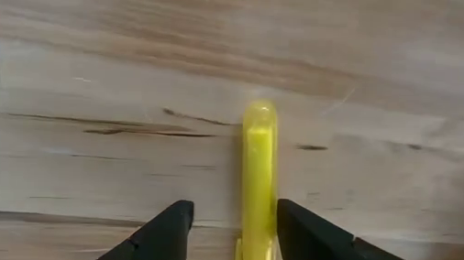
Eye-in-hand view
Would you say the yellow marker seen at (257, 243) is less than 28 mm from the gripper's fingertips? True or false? true
